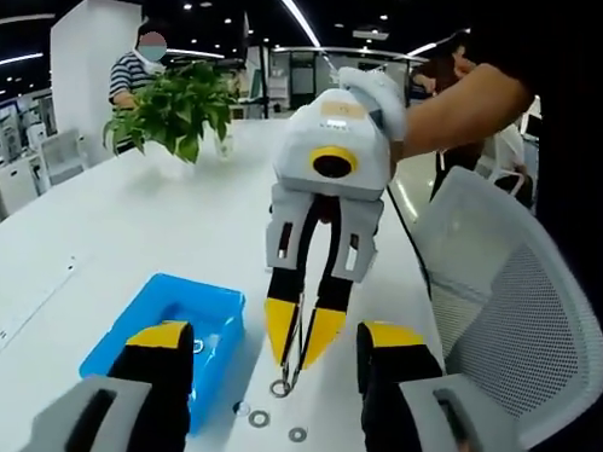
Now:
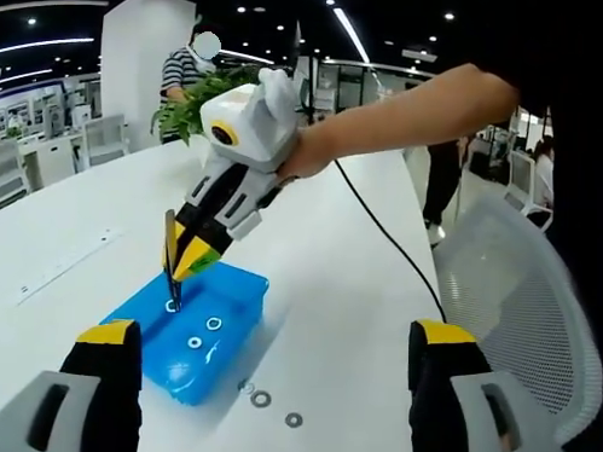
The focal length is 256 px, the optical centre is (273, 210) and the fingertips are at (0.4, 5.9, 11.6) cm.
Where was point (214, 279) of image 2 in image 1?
[190, 300]
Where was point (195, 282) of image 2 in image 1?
[172, 304]
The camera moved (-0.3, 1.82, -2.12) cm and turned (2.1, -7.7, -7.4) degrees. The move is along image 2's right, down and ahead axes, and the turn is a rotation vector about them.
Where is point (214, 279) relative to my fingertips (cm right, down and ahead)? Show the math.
Match in image 1: (190, 300)
Lens distortion: too large to triangulate
Depth by eye ≈ 31.7 cm
Right of the camera ≈ -7.7 cm
Down from the camera ≈ 9.0 cm
From the fingertips = (right, down, depth) − fingertips = (-7.7, 9.0, 31.7) − (0.4, 5.9, 11.6) = (-8.1, 3.1, 20.1) cm
Between the fingers? no
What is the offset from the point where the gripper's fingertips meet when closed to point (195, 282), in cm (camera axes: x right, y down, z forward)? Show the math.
Match in image 1: (172, 304)
Lens distortion: too large to triangulate
Depth by eye ≈ 32.9 cm
Right of the camera ≈ -10.8 cm
Down from the camera ≈ 9.8 cm
From the fingertips = (right, down, depth) − fingertips = (-10.8, 9.8, 32.9) − (0.4, 5.9, 11.6) = (-11.2, 3.9, 21.3) cm
Between the fingers? no
